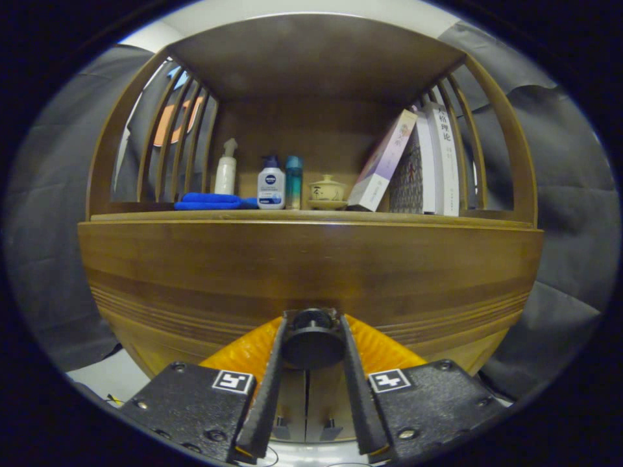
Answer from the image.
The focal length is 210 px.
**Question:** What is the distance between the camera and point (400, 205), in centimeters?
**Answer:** approx. 42 centimeters

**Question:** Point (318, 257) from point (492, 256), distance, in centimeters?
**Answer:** approx. 16 centimeters

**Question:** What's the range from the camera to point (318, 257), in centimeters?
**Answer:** approx. 13 centimeters

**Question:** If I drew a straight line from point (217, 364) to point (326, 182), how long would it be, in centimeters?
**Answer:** approx. 38 centimeters

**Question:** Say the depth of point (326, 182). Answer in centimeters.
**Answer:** approx. 40 centimeters

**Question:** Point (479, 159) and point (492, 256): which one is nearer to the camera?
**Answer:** point (492, 256)

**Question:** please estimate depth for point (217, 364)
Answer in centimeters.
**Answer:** approx. 7 centimeters

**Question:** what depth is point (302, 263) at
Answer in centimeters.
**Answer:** approx. 13 centimeters

